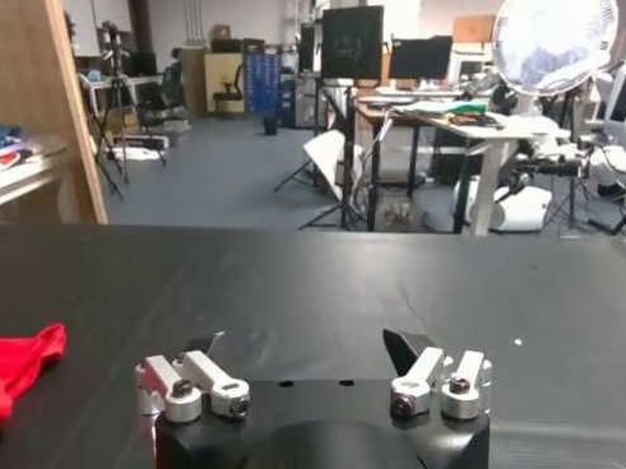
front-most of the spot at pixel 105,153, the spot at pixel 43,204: The spot at pixel 43,204.
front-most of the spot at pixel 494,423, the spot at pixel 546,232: The spot at pixel 494,423.
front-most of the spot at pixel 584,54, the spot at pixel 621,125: The spot at pixel 584,54.
